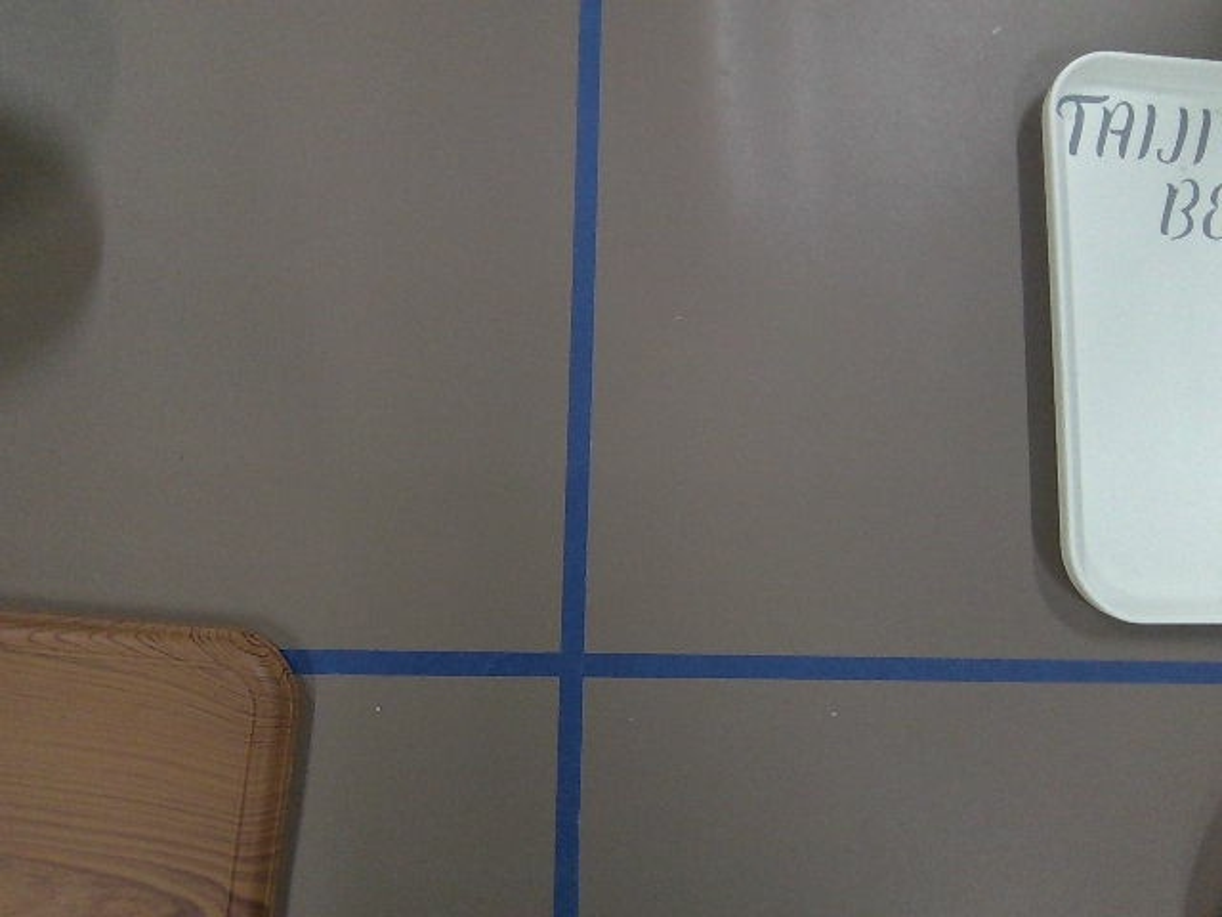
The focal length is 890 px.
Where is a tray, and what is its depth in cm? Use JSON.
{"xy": [1131, 119], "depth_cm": 42.8}
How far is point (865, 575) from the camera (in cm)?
38.9
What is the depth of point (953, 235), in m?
0.41
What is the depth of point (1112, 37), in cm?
43.4
